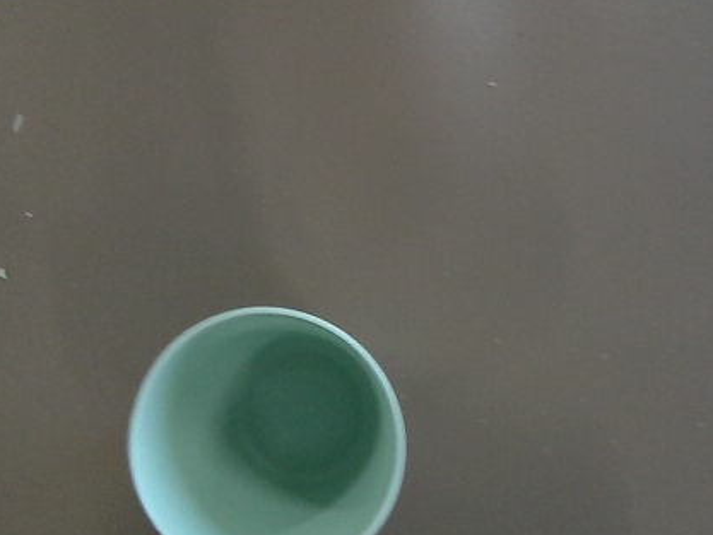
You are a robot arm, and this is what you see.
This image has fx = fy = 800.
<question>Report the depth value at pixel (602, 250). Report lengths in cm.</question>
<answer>30.8 cm.</answer>
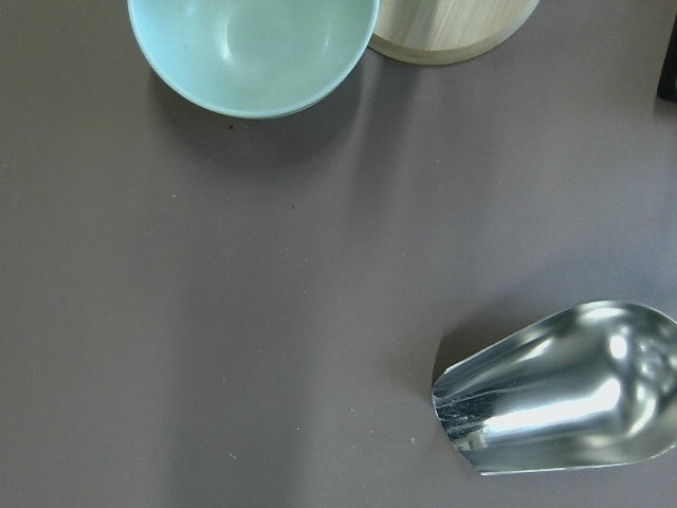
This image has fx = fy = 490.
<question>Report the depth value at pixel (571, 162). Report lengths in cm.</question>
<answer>31.2 cm.</answer>
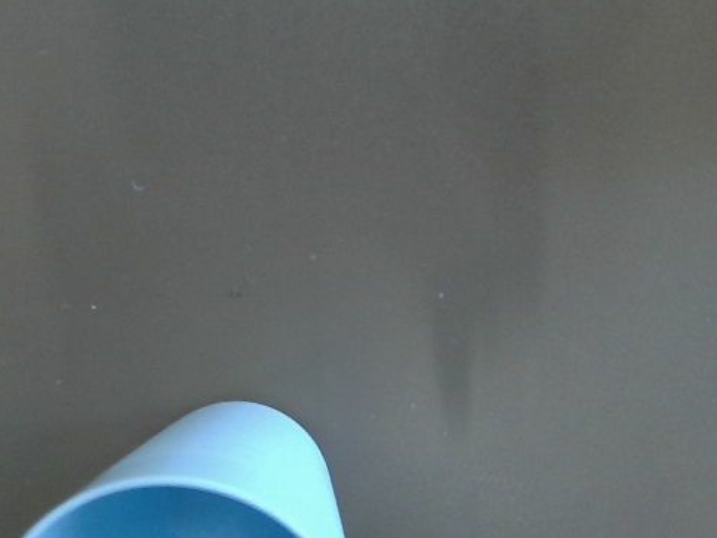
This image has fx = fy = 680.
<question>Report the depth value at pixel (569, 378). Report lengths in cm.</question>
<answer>20.9 cm.</answer>
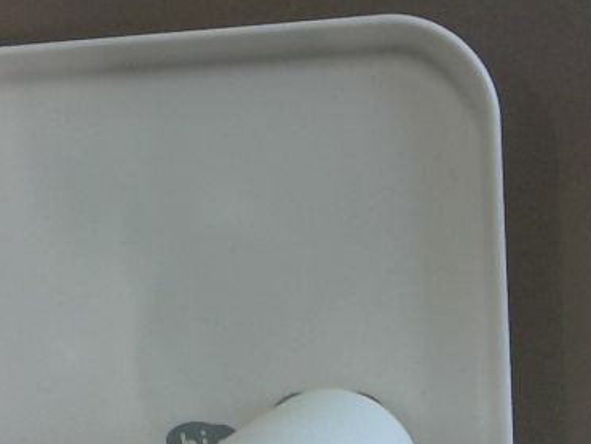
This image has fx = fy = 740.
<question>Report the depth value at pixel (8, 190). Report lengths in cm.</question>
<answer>27.5 cm.</answer>
